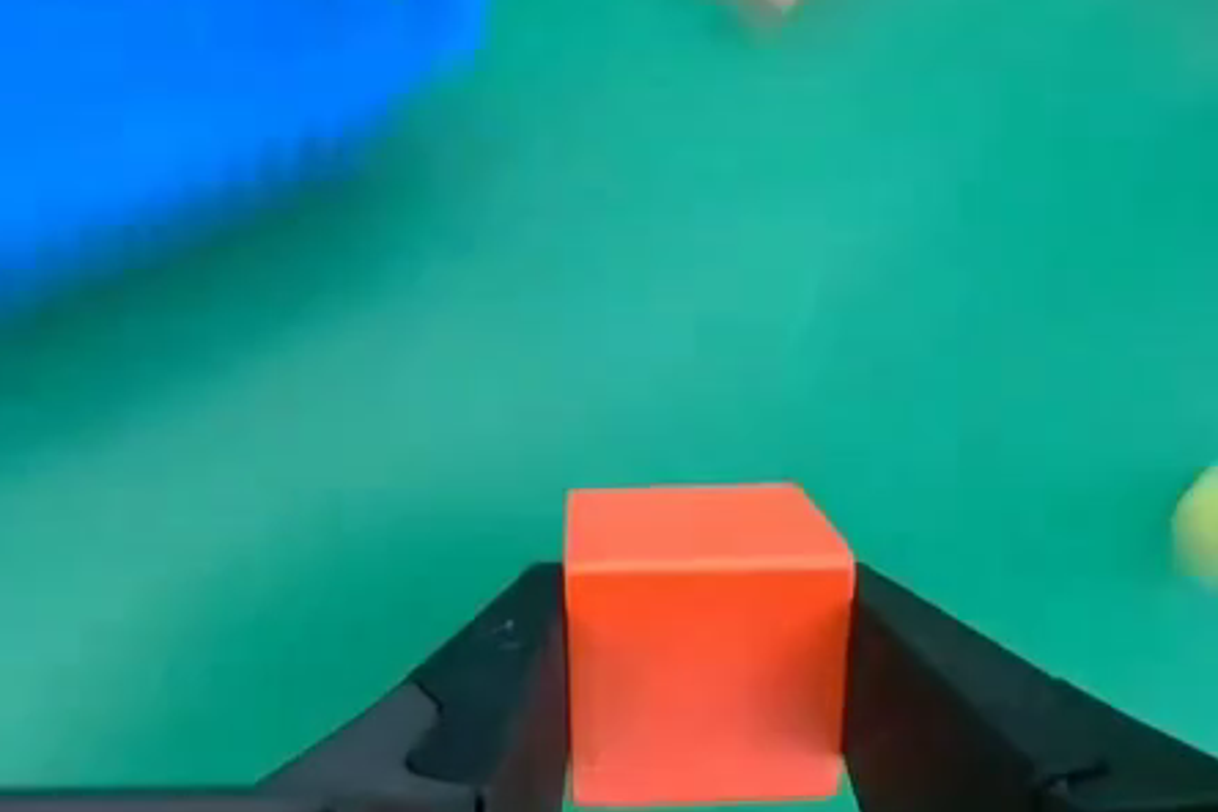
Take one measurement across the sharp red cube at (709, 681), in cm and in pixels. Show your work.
Actual size ≈ 3.8 cm
Endpoints: (709, 486), (709, 805)
Size in the image = 805 - 486 = 319 px
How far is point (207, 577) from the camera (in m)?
0.171
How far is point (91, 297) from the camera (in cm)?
17.0
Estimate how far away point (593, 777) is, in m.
0.098
